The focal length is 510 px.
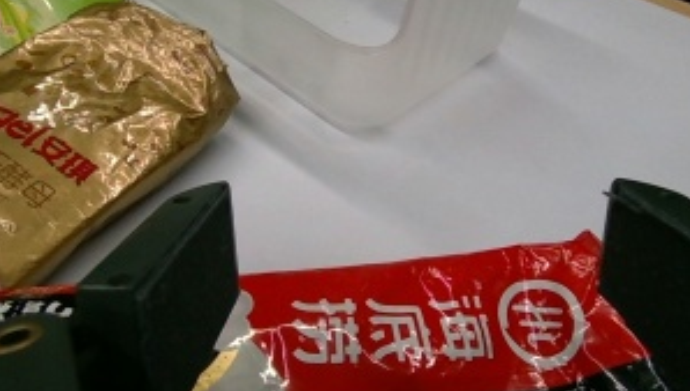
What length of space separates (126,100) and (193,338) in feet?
0.492

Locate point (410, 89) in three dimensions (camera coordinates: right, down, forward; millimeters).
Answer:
(31, -49, 228)

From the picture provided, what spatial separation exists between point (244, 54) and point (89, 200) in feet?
0.388

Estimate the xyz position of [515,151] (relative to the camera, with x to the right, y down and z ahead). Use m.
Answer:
(0.082, -0.021, 0.236)

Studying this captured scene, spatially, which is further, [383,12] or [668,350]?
[383,12]

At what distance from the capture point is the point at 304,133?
0.237 metres

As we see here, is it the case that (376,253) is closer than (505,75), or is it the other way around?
(376,253)

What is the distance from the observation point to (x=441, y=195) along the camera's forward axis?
21.6 centimetres

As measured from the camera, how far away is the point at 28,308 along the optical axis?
13.3 centimetres

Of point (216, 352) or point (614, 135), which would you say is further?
point (614, 135)

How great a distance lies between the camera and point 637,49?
0.994 feet

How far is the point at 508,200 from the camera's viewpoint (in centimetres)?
21.6

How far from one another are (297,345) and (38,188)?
108 mm

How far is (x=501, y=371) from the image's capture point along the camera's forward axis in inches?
5.48

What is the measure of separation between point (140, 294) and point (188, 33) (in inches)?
7.14

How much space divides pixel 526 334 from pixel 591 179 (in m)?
0.111

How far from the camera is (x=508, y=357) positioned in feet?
0.467

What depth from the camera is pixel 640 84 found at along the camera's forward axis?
10.95 inches

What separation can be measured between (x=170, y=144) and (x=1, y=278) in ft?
0.224

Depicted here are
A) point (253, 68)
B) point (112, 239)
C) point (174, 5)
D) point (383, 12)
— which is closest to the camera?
point (112, 239)

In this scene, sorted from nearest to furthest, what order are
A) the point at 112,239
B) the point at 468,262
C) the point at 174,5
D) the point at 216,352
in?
1. the point at 216,352
2. the point at 468,262
3. the point at 112,239
4. the point at 174,5

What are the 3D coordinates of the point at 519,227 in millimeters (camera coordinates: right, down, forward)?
(73, 13, 206)

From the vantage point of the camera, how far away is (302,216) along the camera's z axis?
0.205 m
